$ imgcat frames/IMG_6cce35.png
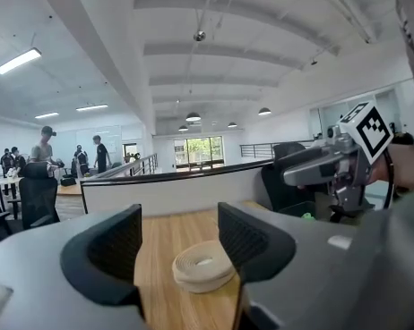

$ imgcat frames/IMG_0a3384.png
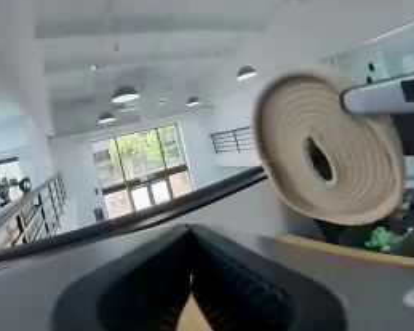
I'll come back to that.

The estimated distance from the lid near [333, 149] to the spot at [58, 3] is 14 feet.
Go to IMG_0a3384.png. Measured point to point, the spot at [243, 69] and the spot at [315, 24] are 7 feet apart.
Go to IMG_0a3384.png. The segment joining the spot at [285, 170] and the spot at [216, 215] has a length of 2 feet.
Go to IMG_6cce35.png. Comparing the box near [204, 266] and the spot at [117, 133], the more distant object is the spot at [117, 133].
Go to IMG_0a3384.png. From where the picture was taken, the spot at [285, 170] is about 1 foot away.
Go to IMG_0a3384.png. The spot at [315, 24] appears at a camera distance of 17 feet.
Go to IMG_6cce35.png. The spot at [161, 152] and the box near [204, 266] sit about 17 feet from each other.
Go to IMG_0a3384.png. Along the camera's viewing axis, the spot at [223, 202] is 3 feet out.
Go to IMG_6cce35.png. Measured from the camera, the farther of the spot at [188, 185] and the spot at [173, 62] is the spot at [173, 62].
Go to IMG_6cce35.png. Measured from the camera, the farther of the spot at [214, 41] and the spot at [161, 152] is the spot at [161, 152].
